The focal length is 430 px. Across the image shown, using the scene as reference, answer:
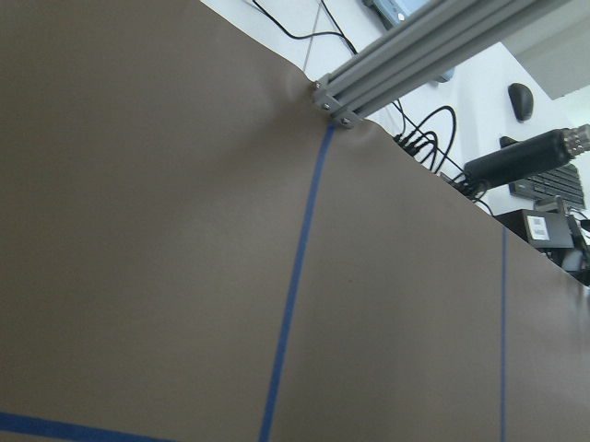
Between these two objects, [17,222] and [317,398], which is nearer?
[17,222]

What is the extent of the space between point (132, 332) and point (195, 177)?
0.469 feet

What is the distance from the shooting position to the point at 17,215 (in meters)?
0.29

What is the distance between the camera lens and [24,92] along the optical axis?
31.3 cm

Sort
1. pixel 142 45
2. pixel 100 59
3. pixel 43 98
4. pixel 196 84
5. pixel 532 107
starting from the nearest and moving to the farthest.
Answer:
pixel 43 98 < pixel 100 59 < pixel 142 45 < pixel 196 84 < pixel 532 107

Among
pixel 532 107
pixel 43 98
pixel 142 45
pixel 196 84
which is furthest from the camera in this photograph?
pixel 532 107

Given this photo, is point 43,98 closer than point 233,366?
Yes

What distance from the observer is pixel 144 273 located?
0.34 metres

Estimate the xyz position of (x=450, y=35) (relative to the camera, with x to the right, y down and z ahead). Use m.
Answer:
(0.140, -0.169, 0.385)

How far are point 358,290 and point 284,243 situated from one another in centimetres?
10.9

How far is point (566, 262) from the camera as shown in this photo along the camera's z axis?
1007 mm

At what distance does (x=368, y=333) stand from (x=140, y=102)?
0.33 meters

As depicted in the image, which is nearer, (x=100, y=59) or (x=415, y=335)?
(x=100, y=59)

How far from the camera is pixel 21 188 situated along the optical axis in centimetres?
29.8

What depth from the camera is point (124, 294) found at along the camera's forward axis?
0.32m

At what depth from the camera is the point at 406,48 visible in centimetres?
41.0

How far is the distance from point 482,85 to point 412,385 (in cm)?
82.0

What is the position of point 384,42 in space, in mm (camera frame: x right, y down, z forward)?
(89, -178, 422)

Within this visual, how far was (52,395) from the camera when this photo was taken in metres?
0.28

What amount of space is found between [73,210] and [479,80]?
3.296 feet

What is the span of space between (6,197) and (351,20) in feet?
2.19

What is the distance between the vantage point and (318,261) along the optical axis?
450 mm

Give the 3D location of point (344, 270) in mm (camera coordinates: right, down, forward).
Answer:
(54, 52, 469)
